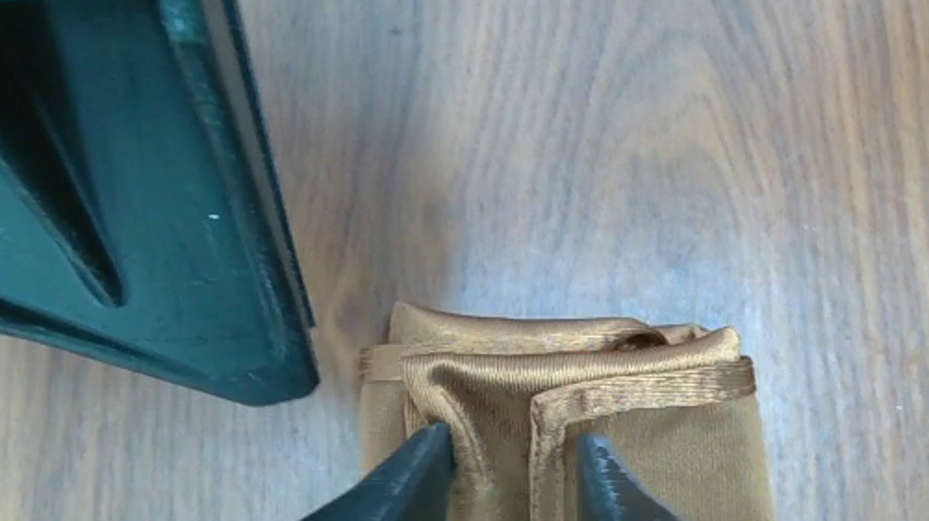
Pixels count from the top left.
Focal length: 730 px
How far in front of the end effector tip, along its axis, is the cloth at (516, 388)?

~14 mm

